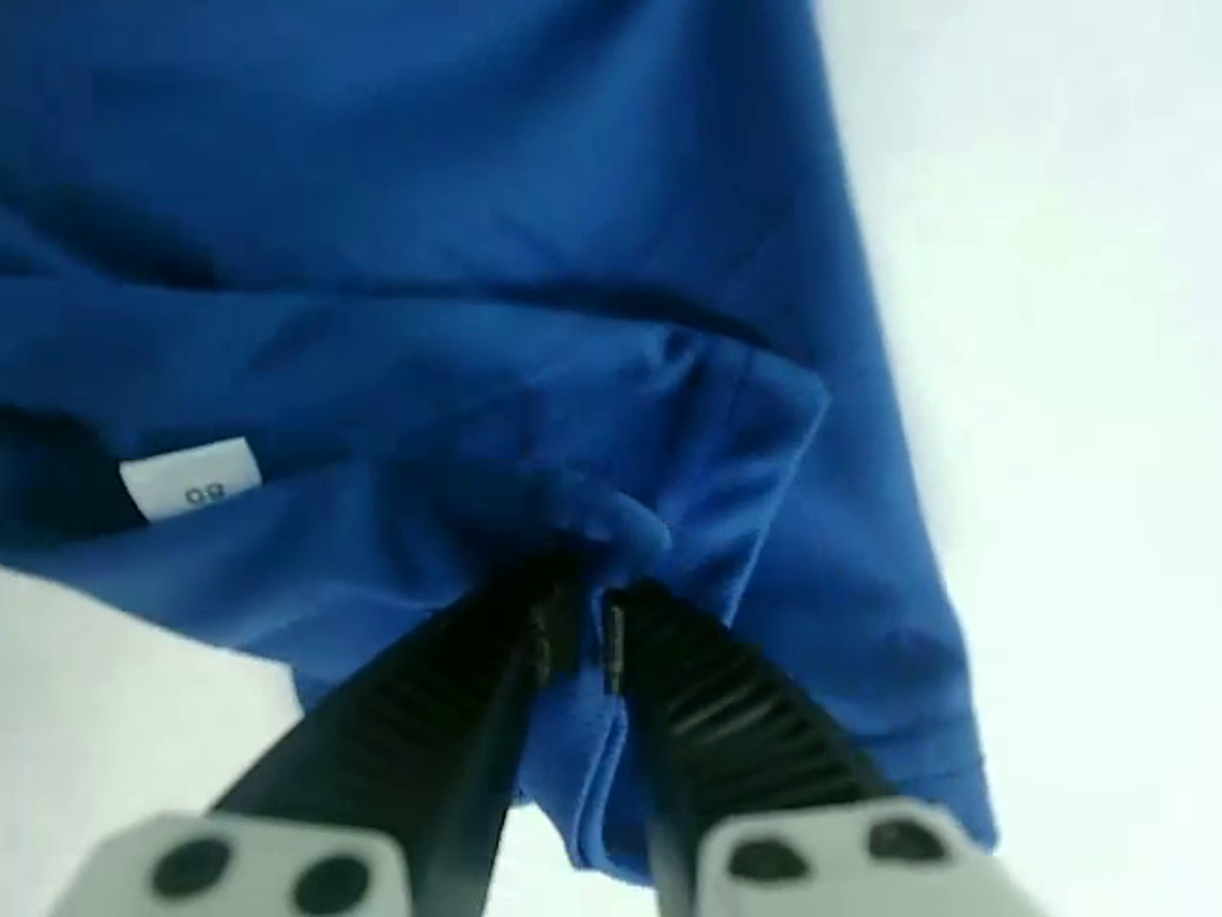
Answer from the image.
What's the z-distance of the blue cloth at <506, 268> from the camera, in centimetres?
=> 13.3
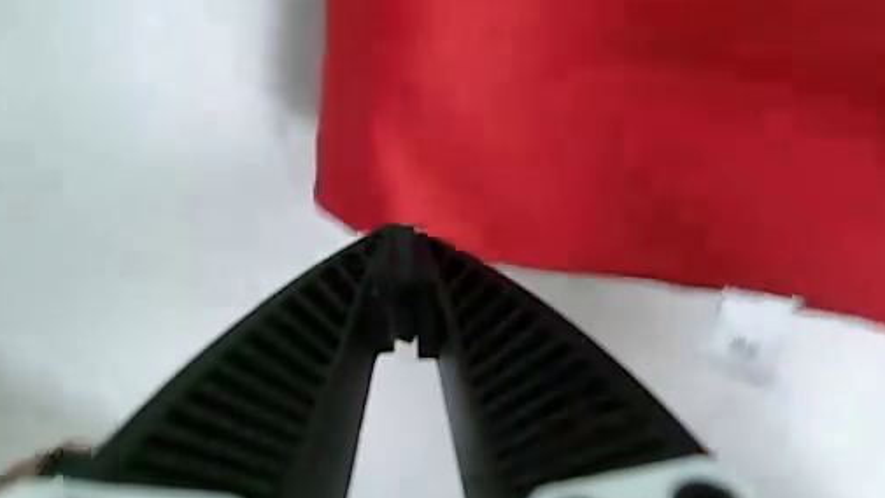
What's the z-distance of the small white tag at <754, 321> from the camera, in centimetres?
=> 21.1
